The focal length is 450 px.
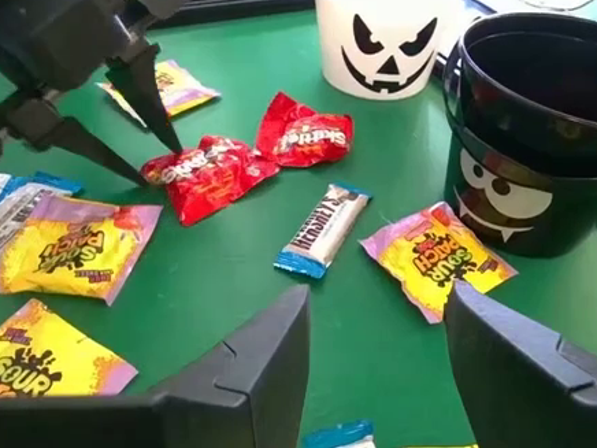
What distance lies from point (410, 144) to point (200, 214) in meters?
0.188

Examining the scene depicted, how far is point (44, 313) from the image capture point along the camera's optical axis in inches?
10.16

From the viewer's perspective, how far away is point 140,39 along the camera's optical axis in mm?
297

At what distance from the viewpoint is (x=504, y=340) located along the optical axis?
0.235ft

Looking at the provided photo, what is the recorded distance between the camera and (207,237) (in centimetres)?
30.6

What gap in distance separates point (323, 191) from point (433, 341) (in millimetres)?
141

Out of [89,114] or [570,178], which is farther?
[89,114]

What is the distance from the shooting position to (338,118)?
38.0 cm

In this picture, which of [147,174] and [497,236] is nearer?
[497,236]

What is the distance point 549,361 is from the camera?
64 millimetres

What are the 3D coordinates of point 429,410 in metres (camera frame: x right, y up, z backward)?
(0.067, -0.096, -0.223)

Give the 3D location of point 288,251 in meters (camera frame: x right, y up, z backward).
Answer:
(-0.006, -0.018, -0.292)

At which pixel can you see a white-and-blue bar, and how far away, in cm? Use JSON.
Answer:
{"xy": [321, 232], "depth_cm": 30.1}

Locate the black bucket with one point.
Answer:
(579, 117)

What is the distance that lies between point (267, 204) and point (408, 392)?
0.535 ft

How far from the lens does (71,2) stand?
0.226 metres

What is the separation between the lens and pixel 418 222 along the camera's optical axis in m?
0.302

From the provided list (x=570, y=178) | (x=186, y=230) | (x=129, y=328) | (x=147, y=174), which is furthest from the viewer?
(x=147, y=174)

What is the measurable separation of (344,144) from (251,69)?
16.9cm
